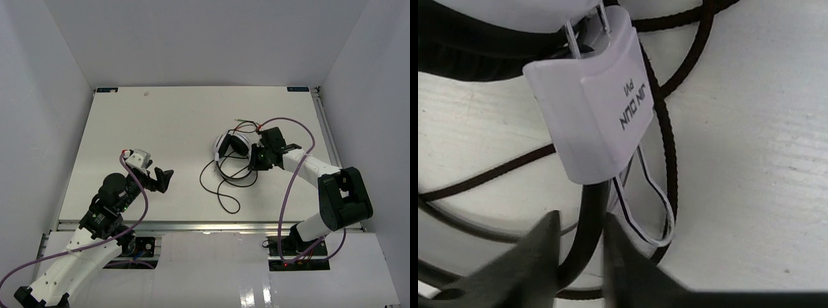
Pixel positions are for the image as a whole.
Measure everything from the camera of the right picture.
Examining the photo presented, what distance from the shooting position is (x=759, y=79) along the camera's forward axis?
0.467 feet

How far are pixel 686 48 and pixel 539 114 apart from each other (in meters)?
0.07

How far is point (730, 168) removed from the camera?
0.15 m

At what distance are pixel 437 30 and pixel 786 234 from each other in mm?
140

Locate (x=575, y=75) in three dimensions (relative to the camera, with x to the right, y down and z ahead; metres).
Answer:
(-0.012, -0.019, 0.097)

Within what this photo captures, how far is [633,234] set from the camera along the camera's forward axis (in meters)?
0.17

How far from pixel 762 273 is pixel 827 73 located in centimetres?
8.2

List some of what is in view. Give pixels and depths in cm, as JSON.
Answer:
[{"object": "white slider", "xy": [597, 102], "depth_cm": 10.2}]

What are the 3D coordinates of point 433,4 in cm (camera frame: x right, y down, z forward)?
(-3.6, -2.9, 7.6)

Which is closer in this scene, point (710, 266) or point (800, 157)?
point (800, 157)

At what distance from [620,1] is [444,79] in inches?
3.37

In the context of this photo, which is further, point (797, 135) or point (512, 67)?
point (797, 135)

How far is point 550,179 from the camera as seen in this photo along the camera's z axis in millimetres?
176

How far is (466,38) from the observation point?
84 millimetres

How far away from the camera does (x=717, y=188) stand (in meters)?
0.16

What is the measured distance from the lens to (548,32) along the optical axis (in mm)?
95

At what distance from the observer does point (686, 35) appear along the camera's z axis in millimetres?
143

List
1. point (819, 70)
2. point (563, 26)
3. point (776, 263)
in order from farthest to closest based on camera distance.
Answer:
point (776, 263) → point (819, 70) → point (563, 26)
